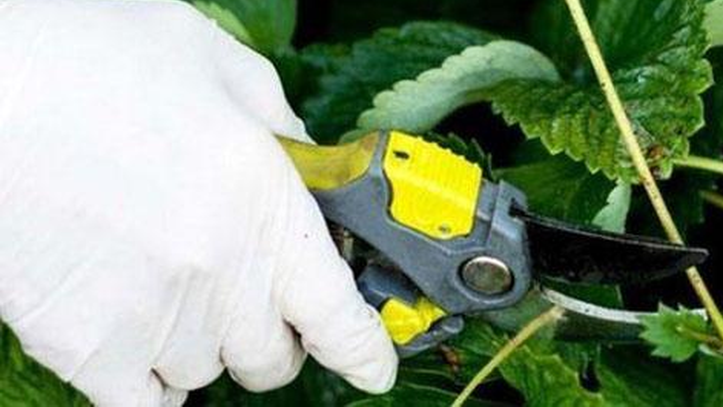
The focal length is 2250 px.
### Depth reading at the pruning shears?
64.9 cm

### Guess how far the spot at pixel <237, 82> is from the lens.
70.6 cm

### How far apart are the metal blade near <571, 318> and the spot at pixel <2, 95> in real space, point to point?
18.2 cm

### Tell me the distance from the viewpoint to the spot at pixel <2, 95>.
67.2 cm

